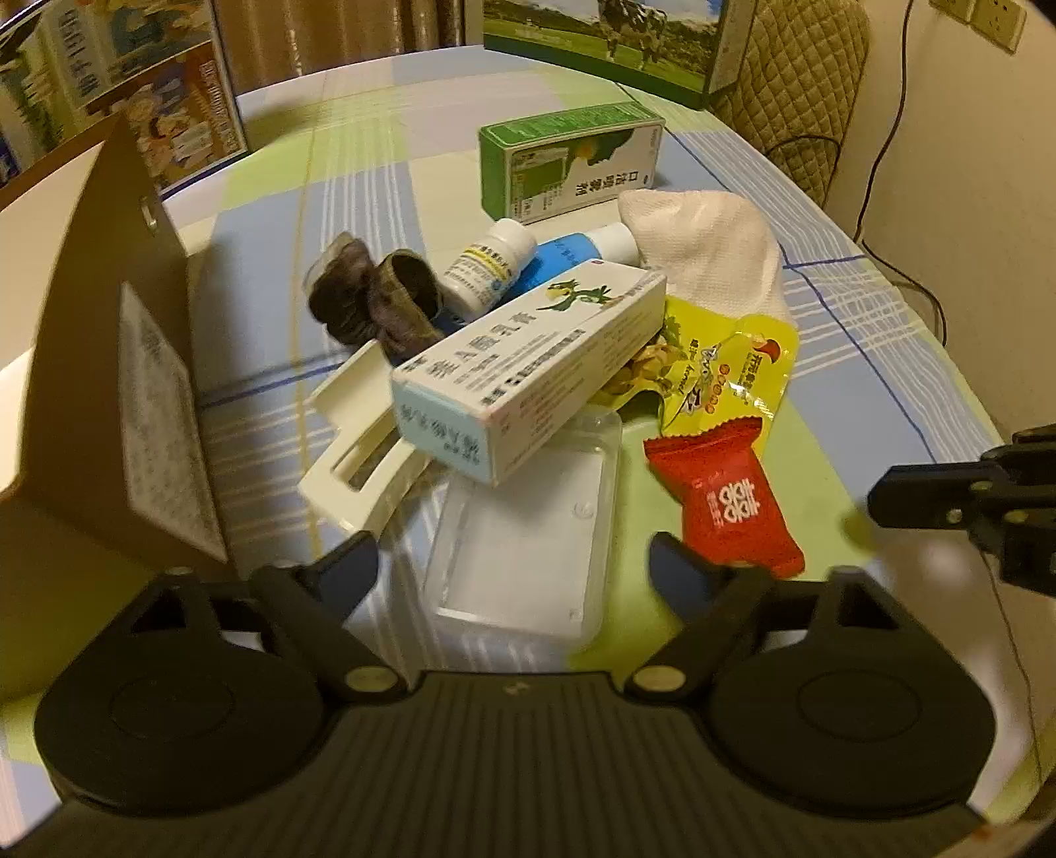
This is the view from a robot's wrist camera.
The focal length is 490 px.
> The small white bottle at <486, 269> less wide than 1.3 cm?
no
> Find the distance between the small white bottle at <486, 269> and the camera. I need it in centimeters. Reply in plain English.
The small white bottle at <486, 269> lies at roughly 20.6 cm from the camera.
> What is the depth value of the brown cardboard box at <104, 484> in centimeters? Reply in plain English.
From the viewpoint of this photo, the brown cardboard box at <104, 484> is 9.2 cm away.
